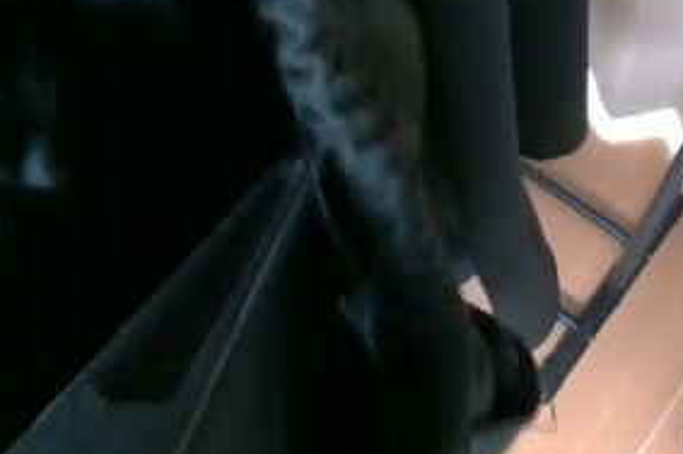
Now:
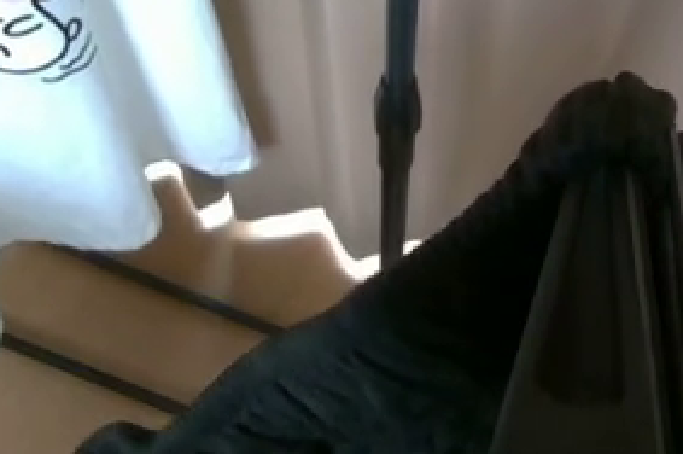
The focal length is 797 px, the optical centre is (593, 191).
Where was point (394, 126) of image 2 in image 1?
out of view
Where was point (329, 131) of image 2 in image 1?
out of view
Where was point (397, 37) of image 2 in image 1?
out of view
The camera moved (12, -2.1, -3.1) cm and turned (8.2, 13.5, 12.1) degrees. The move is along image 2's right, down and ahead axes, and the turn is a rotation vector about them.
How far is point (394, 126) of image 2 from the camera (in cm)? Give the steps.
Match in image 1: out of view, so can't triangulate
Estimated depth ≈ 57.0 cm
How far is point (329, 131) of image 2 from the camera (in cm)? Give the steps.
Match in image 1: out of view, so can't triangulate
Estimated depth ≈ 109.9 cm
